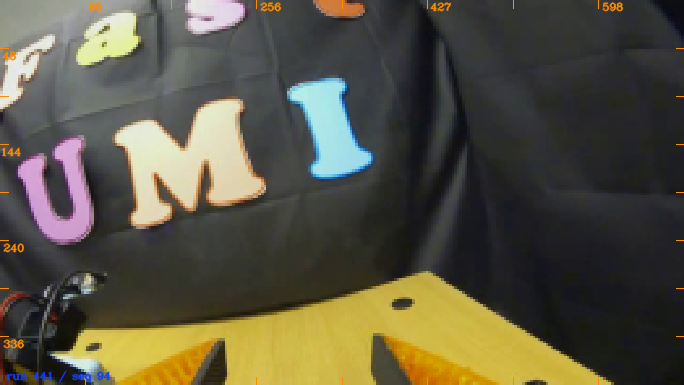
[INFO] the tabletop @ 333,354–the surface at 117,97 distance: 92.3 cm
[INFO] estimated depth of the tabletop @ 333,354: 51.2 cm
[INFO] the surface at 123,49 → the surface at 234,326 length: 99.7 cm
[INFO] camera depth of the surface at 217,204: 70.4 cm
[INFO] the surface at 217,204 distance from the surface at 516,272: 92.0 cm
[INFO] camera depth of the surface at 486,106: 80.3 cm
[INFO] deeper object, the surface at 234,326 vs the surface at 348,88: The surface at 348,88
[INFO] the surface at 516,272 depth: 79.4 cm
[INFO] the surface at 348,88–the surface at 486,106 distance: 42.5 cm
